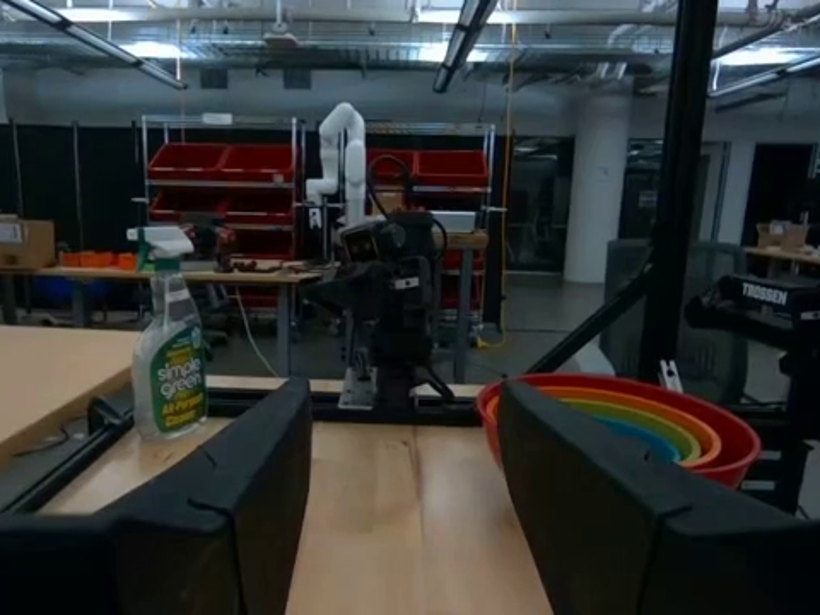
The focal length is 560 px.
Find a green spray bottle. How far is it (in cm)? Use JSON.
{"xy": [168, 356], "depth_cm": 71.9}
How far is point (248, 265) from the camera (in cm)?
299.9
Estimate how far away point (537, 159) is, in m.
5.166
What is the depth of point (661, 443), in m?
0.566
